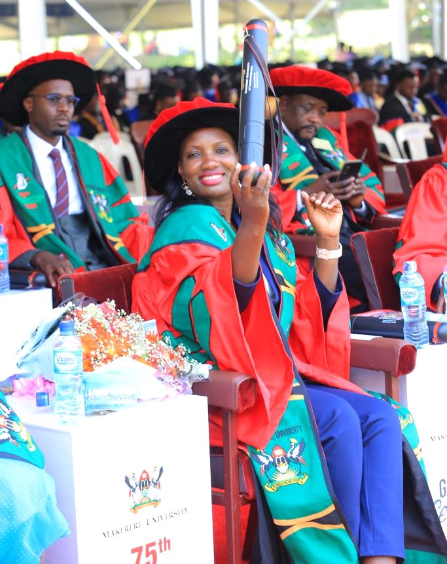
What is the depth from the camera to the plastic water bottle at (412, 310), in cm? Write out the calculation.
Edge pixels: (410, 260), (418, 349)
True size across the view: about 29.3 cm
Size in pixels = sqrt((418 - 410)^2 + (349 - 260)^2) = 89 px
Focal length: about 1680 px
Depth = focal length * true size / size in pixels = 1680 * 29.3 / 89 = 553.1 cm
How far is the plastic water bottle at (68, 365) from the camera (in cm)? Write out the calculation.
Edge pixels: (67, 319), (70, 422)
True size across the view: about 25.7 cm
Size in pixels = sqrt((70 - 67)^2 + (422 - 319)^2) = 103 px
Depth = focal length * true size / size in pixels = 1680 * 25.7 / 103 = 419.2 cm
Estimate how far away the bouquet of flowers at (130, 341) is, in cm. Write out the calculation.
Edge pixels: (82, 352), (209, 365)
True size across the view: about 34.1 cm
Size in pixels = sqrt((209 - 82)^2 + (365 - 352)^2) = 128 px
Depth = focal length * true size / size in pixels = 1680 * 34.1 / 128 = 447.6 cm
